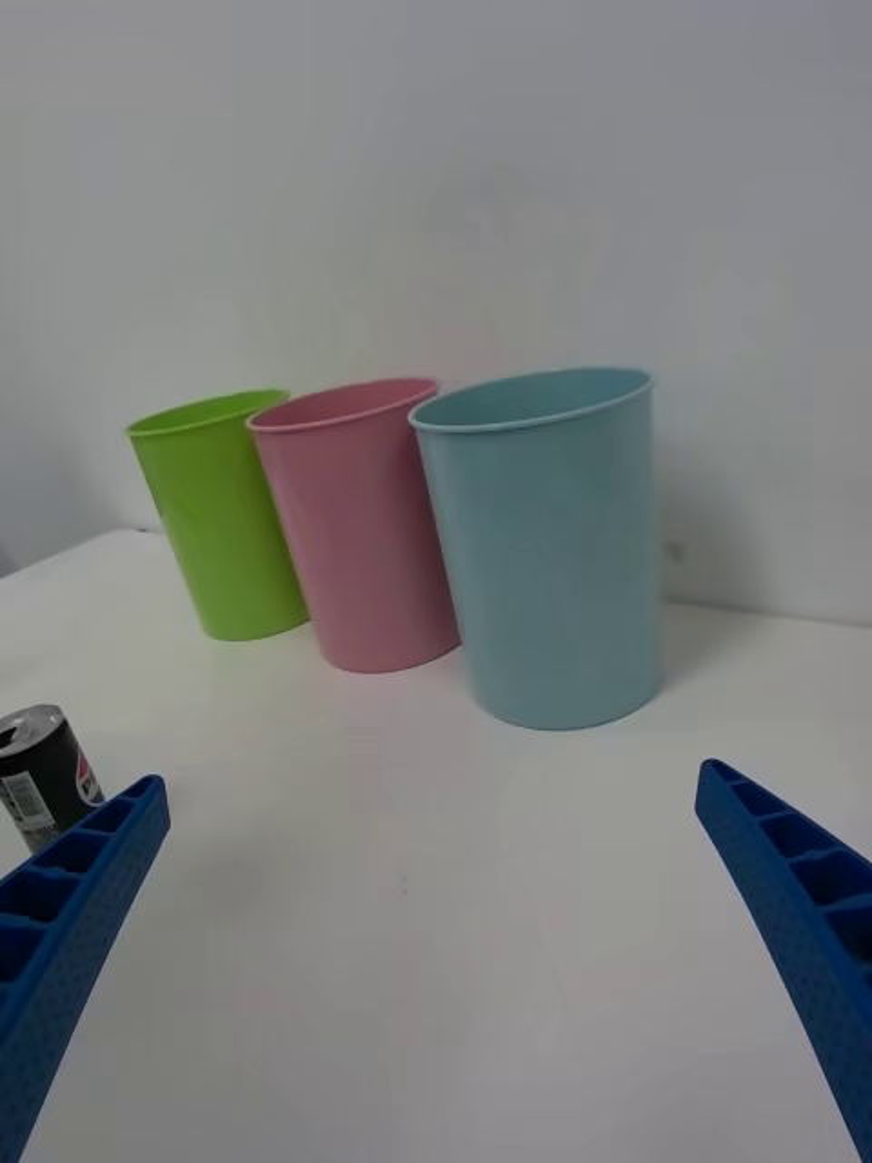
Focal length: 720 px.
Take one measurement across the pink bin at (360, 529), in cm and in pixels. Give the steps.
Physical span ≈ 27.1 cm
Edges: (338, 387), (401, 669)
Span in the image = √((401 - 338)² + (669 - 387)²) = 289 px
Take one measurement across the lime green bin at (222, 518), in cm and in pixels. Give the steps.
Physical span ≈ 26.8 cm
Edges: (206, 398), (228, 640)
Span in the image = √((228 - 206)² + (640 - 398)²) = 243 px
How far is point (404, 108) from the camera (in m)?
0.582
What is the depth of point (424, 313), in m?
0.658
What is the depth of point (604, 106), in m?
0.497
